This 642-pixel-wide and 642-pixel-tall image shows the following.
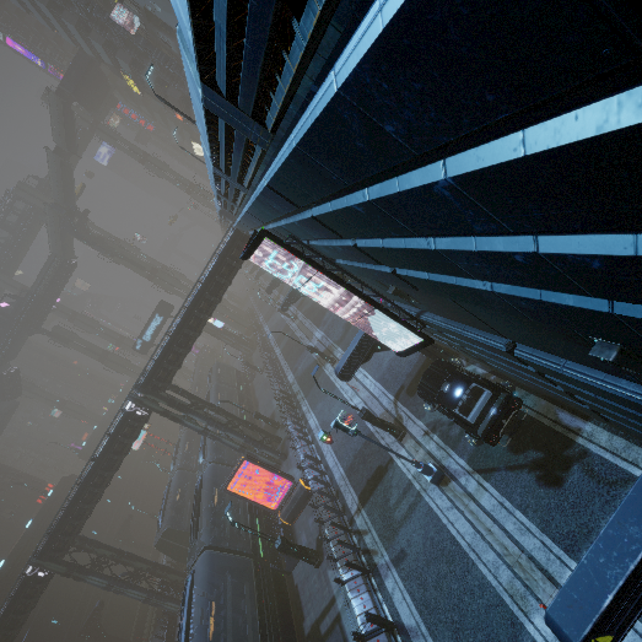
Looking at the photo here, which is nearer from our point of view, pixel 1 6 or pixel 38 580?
pixel 38 580

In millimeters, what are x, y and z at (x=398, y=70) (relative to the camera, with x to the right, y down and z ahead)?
(386, -1264, 1993)

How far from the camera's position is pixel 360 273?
10.3m

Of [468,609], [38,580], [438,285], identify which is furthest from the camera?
[38,580]

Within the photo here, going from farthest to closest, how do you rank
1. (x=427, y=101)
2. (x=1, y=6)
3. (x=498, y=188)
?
(x=1, y=6)
(x=498, y=188)
(x=427, y=101)

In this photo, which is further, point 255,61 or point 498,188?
point 255,61

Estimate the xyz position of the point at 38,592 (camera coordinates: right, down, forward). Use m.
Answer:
(-19.67, 18.85, 26.51)

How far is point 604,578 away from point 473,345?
5873mm

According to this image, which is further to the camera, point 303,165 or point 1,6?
point 1,6

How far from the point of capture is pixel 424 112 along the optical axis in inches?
86.7

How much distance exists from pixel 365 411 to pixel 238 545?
46.1 feet

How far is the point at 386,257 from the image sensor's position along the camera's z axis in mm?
6490

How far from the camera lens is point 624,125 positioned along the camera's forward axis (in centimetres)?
158

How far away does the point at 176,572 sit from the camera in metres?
31.7

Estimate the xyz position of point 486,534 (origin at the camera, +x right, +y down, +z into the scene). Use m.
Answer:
(5.41, 7.01, 13.26)

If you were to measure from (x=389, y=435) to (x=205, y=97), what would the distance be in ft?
59.4

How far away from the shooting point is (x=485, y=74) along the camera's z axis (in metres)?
1.71

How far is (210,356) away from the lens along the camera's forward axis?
7569 cm

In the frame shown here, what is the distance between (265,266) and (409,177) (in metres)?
61.0

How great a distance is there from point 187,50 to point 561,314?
6.17 meters

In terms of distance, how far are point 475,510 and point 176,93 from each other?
48.7m

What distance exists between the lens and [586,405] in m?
9.50

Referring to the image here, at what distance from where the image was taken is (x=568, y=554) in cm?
1106
